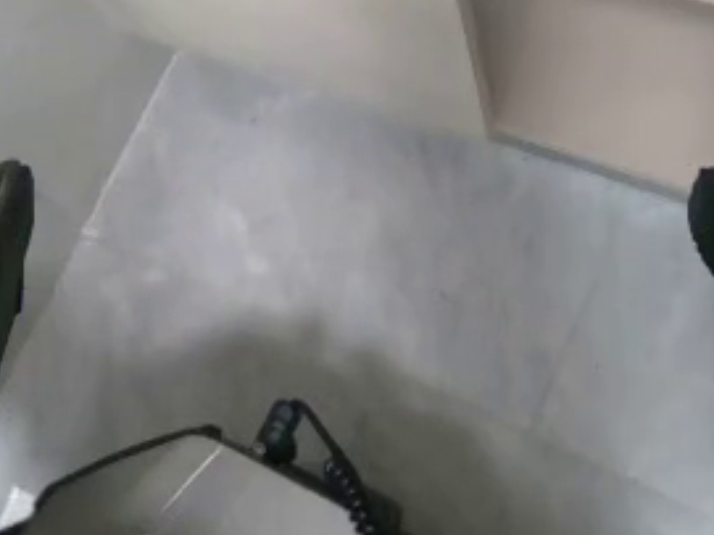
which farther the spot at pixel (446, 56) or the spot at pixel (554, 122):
the spot at pixel (554, 122)
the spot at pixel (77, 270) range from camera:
999 millimeters
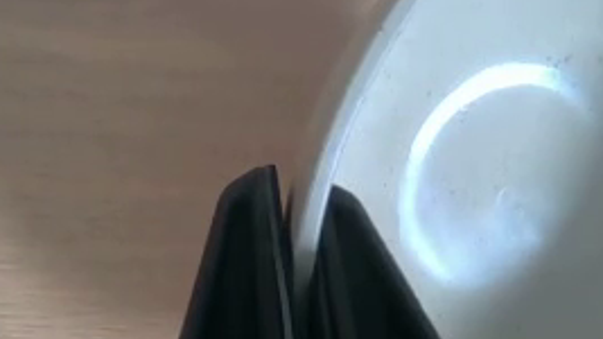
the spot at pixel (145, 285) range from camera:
152 millimeters
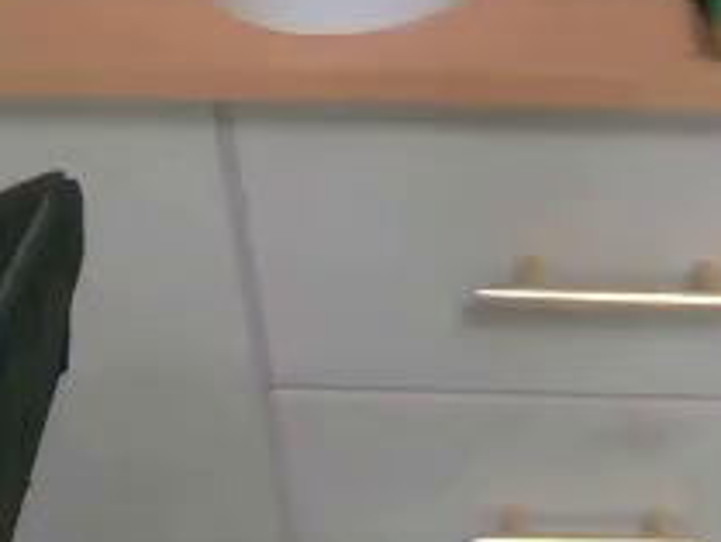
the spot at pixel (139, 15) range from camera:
523 millimeters
